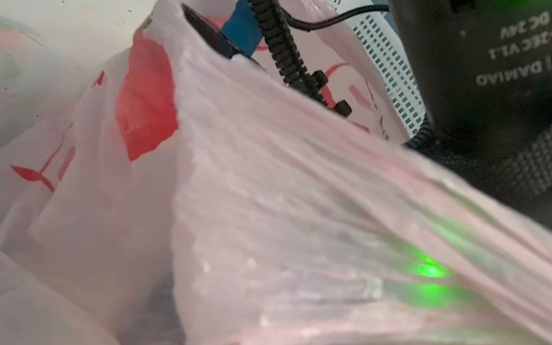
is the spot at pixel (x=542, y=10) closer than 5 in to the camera Yes
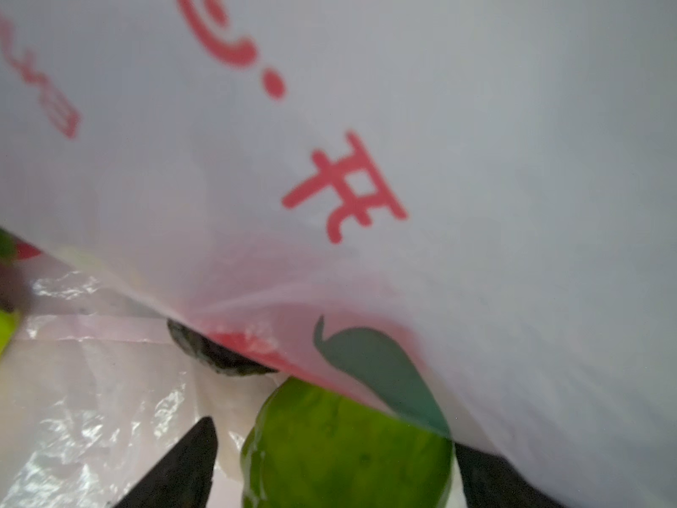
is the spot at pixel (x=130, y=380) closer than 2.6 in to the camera No
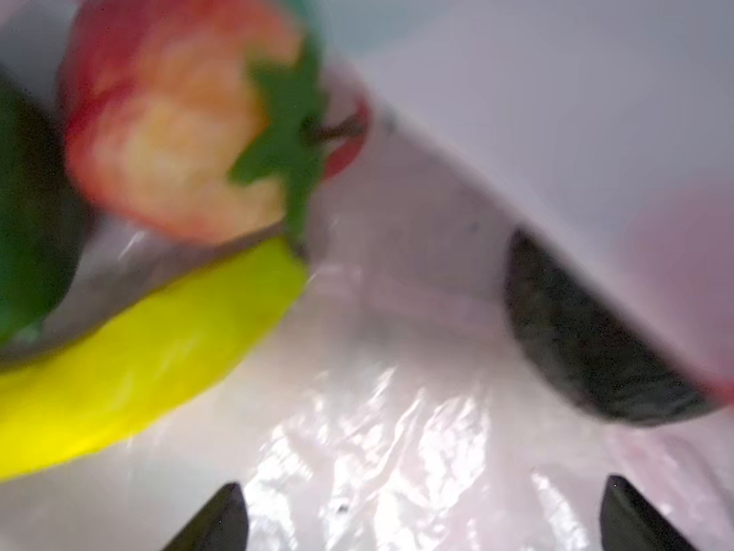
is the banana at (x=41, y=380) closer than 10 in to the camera Yes
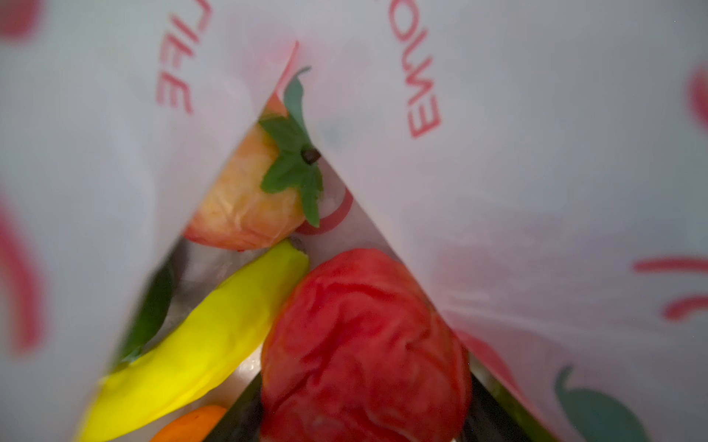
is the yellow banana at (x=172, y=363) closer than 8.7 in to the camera Yes
